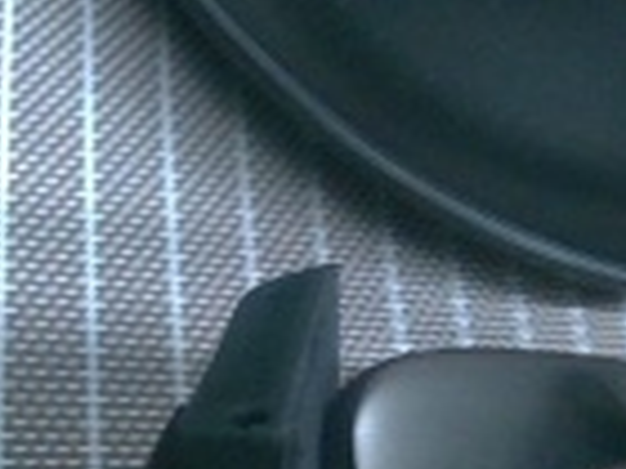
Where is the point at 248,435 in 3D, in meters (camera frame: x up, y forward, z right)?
(-0.016, 0.075, -0.005)

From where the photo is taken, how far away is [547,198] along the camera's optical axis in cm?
16.5

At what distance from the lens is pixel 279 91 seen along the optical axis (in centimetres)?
14.8

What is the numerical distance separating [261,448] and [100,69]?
10.9cm

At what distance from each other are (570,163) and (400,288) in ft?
0.143

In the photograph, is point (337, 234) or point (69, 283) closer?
point (69, 283)

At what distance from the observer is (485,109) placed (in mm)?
185

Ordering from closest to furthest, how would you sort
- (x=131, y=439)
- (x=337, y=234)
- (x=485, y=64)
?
(x=131, y=439)
(x=337, y=234)
(x=485, y=64)

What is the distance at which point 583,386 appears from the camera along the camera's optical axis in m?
0.117

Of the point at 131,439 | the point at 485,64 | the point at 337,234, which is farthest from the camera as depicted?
the point at 485,64

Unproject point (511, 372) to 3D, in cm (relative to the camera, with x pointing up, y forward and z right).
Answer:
(-1.6, 11.0, 2.3)

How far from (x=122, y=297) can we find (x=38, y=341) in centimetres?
1.4

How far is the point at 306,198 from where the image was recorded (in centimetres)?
17.2

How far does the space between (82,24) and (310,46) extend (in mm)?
40

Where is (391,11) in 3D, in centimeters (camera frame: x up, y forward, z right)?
(4.2, 18.9, 1.5)

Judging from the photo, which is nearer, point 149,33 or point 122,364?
point 122,364

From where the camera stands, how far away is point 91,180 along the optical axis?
0.522ft

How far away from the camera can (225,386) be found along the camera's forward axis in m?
0.083

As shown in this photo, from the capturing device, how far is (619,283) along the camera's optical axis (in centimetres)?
15.4

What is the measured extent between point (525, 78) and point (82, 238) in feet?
0.308

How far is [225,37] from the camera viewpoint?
0.149m

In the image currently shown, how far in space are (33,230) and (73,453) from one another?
3.5 centimetres
